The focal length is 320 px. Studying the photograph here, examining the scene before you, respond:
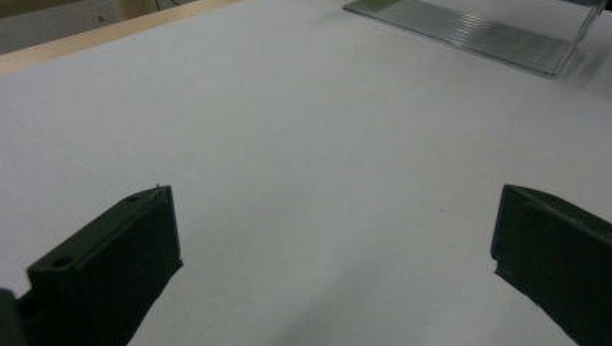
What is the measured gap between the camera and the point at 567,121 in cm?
26.3

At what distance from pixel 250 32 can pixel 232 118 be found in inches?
6.22

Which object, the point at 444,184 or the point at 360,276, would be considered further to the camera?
the point at 444,184

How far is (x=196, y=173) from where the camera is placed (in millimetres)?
212

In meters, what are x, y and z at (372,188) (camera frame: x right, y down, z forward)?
(0.043, 0.010, 0.207)

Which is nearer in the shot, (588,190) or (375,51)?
(588,190)

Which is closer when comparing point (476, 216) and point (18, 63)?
point (476, 216)

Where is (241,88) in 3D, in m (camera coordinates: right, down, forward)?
(-0.057, -0.074, 0.282)

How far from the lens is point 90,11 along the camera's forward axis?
1833mm

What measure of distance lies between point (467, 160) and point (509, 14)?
0.312m

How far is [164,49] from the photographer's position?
1.074 feet

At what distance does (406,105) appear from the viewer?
10.75 inches

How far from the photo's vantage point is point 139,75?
29.2 centimetres

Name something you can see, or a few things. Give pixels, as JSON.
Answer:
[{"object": "clear rack", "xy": [470, 32]}]

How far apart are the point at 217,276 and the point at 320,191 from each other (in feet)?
0.260

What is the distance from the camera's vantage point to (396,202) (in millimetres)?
200

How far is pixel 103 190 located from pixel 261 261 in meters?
0.113

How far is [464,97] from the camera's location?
0.928ft
